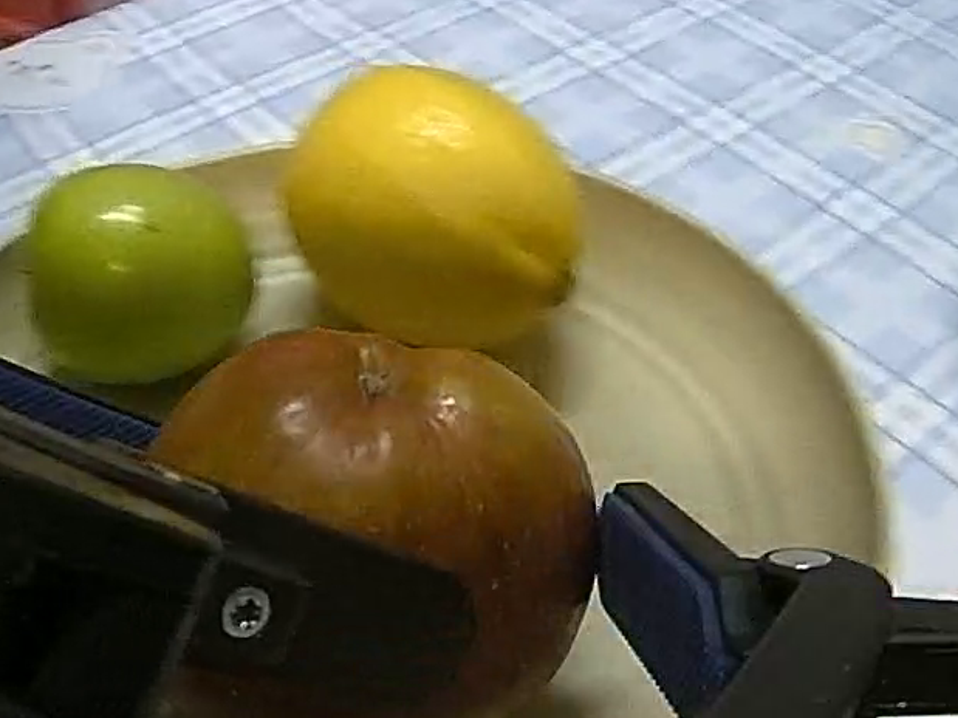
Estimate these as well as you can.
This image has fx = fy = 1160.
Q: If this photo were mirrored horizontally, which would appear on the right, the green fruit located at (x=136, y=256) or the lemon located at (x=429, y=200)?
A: the green fruit
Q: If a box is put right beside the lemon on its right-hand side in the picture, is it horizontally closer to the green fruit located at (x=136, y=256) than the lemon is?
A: no
